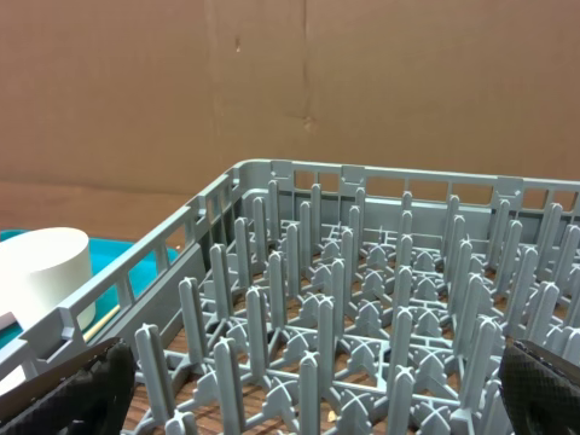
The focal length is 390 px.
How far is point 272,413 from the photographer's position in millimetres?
276

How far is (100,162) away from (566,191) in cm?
71.2

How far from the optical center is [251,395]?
0.973 ft

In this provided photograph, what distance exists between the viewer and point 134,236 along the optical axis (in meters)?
0.56

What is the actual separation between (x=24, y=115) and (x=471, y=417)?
813 mm

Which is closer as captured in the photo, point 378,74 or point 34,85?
point 378,74

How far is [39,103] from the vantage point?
0.70m

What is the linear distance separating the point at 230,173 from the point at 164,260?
0.17 m

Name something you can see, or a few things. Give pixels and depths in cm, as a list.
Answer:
- rack [418,301]: 38.1 cm

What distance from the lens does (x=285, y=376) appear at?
0.30 m

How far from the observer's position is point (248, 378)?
0.30m

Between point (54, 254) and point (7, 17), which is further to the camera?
point (7, 17)

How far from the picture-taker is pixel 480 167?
1.781ft

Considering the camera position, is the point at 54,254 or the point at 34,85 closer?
the point at 54,254

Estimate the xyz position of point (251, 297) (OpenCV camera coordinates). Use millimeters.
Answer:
(-27, 58, 285)

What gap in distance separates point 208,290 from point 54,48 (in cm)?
51.7

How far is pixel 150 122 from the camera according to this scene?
25.82 inches

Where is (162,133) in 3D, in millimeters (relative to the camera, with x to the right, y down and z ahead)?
(-208, -138, 658)
